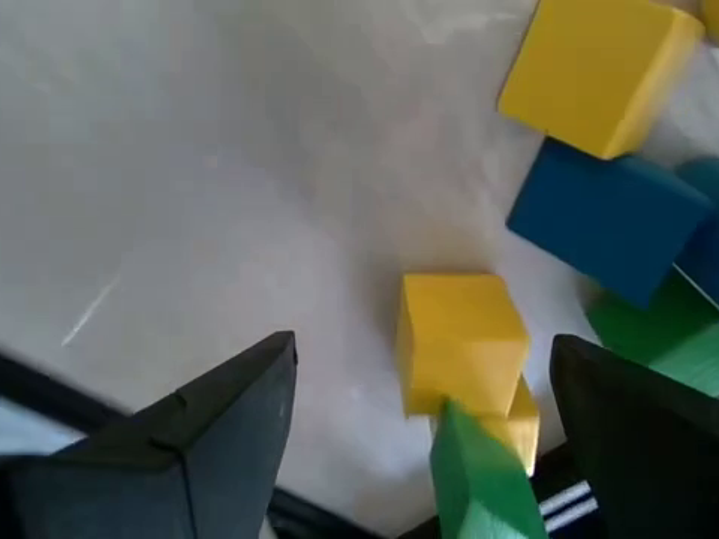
If the camera were level and pointing due south, would the blue block at (607, 219) be toward the west or east? -> West
Knock the larger yellow block at (598, 72) into the small yellow cube at (463, 337): which way does the small yellow cube at (463, 337) go on camera, left or right? -> Left
Does moving the blue block at (607, 219) to the image centre require increasing its x-coordinate? -> No
If rows were numbered upward starting from the bottom edge, which of the small yellow cube at (463, 337) or the blue block at (607, 219) would be in a higher-numbered row? -> The blue block
